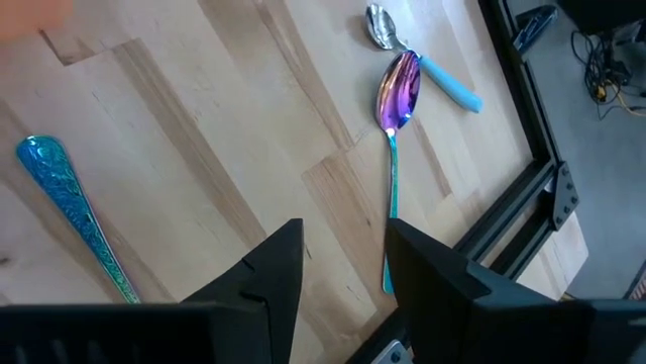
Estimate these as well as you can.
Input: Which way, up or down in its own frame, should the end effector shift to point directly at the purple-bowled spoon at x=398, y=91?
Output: up
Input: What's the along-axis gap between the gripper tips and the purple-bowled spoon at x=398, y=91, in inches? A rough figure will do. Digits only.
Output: 7
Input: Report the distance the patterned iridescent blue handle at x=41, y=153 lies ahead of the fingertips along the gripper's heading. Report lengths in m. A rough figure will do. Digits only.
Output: 0.07
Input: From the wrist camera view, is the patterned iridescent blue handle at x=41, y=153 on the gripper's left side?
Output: Yes
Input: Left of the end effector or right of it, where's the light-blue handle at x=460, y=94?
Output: right
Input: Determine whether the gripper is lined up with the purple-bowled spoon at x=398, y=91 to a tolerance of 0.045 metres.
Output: No
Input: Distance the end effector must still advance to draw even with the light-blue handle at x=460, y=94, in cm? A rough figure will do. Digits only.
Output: 23
